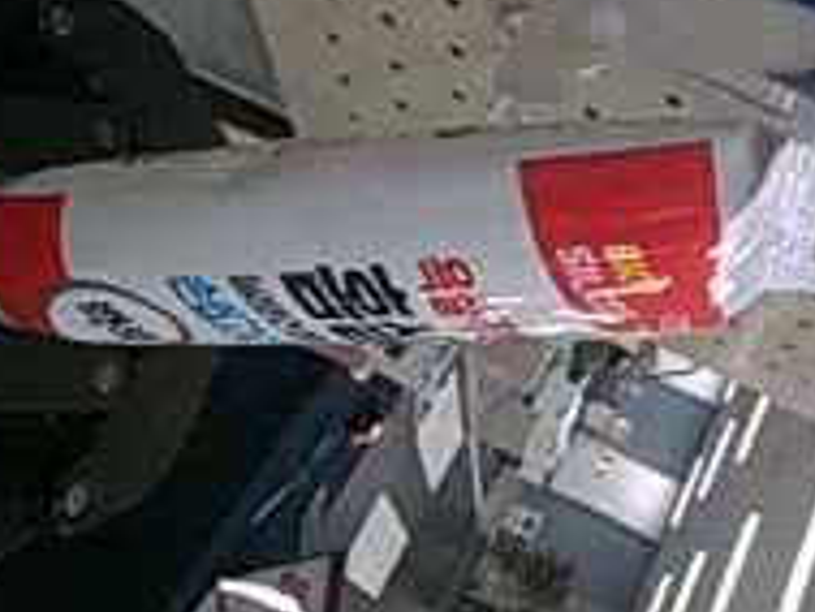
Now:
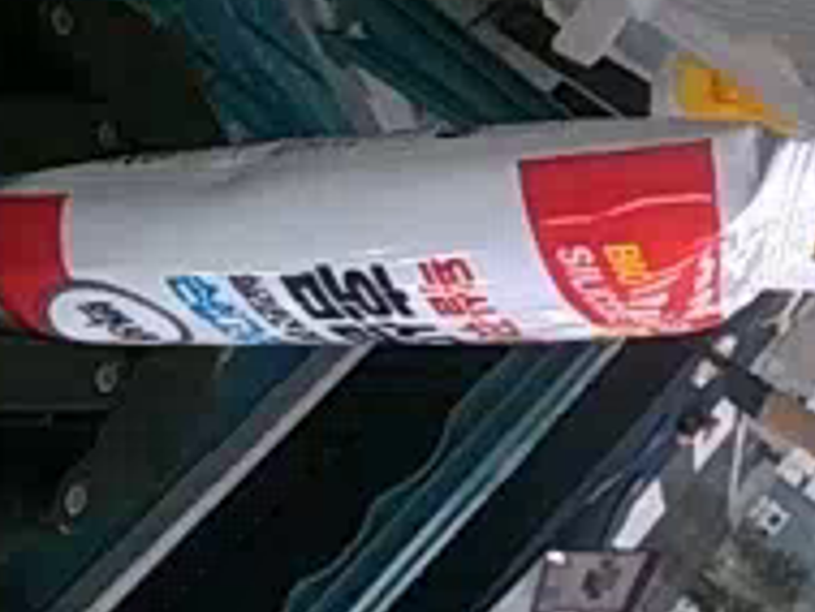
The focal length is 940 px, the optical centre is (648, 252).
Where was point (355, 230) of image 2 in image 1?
moved
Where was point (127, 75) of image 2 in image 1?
on the gripper
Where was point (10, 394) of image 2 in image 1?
on the gripper
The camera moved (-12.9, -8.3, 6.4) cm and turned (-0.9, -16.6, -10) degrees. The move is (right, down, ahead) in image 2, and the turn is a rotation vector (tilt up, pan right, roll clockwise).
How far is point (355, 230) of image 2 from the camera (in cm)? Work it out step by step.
In image 1: it moved, so can't triangulate
Depth ≈ 8.0 cm
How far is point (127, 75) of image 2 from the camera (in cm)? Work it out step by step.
In image 1: it moves with the camera, so can't triangulate
Depth ≈ 11.2 cm
